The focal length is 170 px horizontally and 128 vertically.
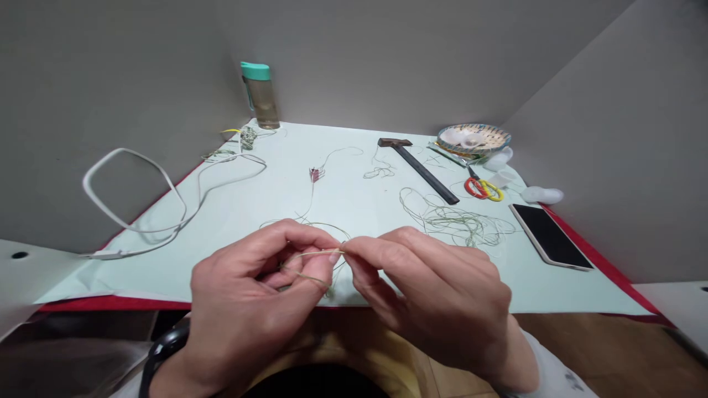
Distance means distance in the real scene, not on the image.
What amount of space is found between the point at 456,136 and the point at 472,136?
8.9 cm

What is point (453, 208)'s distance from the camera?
0.366 m

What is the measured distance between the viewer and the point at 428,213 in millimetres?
343

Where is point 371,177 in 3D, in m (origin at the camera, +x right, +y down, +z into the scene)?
(0.060, -0.065, 0.404)

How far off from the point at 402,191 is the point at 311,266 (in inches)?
12.77

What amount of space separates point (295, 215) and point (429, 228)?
0.242 meters

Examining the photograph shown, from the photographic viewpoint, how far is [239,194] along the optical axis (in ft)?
1.058

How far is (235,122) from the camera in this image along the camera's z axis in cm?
49.3

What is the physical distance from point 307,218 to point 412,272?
24.4 centimetres

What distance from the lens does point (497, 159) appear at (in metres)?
0.490

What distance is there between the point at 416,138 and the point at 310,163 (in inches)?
15.40

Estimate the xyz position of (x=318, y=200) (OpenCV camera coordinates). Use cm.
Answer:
(-5.1, 0.4, 33.1)

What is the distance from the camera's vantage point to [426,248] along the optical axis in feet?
0.286

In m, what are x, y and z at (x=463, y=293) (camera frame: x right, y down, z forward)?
(0.052, 0.055, 0.077)

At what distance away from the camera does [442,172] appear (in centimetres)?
46.3

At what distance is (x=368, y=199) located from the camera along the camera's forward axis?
348 mm

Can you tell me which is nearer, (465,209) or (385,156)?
(465,209)

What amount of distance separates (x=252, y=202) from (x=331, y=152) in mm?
263

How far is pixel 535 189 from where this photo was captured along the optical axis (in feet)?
1.338
